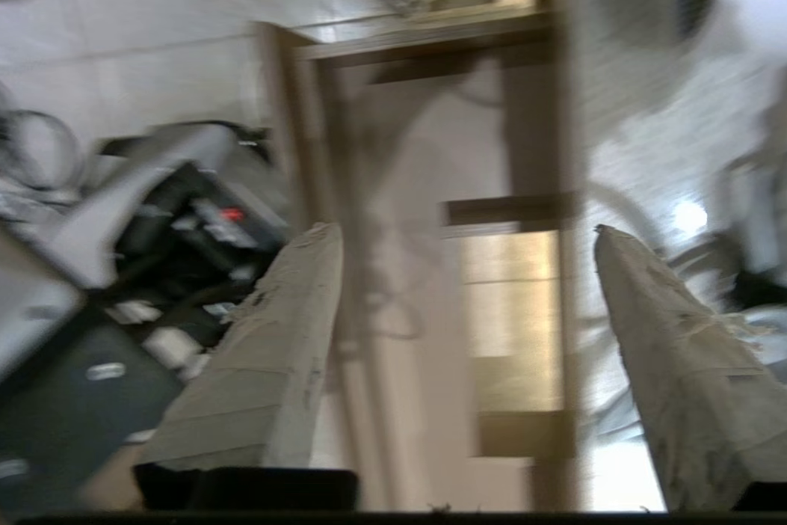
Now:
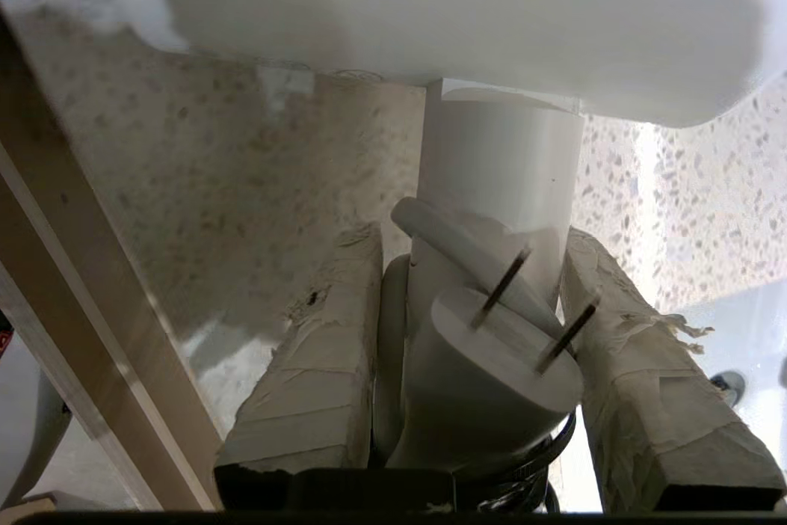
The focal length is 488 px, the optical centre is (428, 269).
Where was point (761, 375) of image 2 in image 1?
out of view
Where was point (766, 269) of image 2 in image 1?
out of view
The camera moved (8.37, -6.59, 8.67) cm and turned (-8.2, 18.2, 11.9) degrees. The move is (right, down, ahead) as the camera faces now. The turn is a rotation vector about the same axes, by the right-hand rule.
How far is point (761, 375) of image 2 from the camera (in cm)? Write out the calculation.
Same point in image 1: out of view, so can't triangulate
Depth by eye ≈ 43.7 cm
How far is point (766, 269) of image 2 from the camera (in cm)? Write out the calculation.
Same point in image 1: out of view, so can't triangulate
Depth by eye ≈ 21.5 cm
